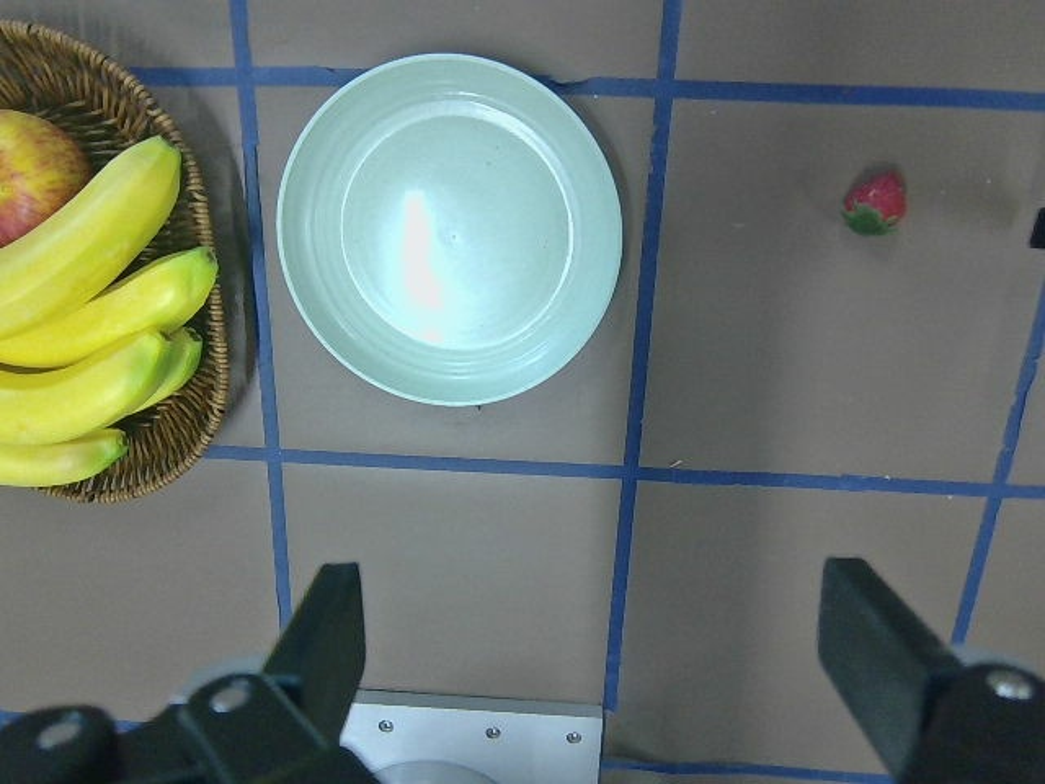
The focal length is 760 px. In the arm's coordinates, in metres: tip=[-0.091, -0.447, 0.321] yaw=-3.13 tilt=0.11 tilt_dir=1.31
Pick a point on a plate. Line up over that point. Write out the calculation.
Plate: pixel (449, 229)
Spot straight below the gripper: (581, 297)
Error right in the image ≈ -0.078 m
Error up in the image ≈ 0.039 m
Image right, in the arm's axes = (cos(yaw), sin(yaw)) = (cos(-3.13), sin(-3.13)) = (-1.000, -0.012)
Image up, in the arm's axes = (-sin(yaw), cos(yaw)) = (0.012, -1.000)
Move = error right · image right + error up · image up = -0.078 · (-1.000, -0.012) + 0.039 · (0.012, -1.000) = (0.078, -0.038) m
New position = tip + move = (-0.091, -0.447) + (0.078, -0.038) = (-0.013, -0.485) m
Distance to move = √(0.078² + (-0.038)²) = 0.087 m
Lined up before moving (within 0.02 m)? 0.087 ≥ 0.02, so no
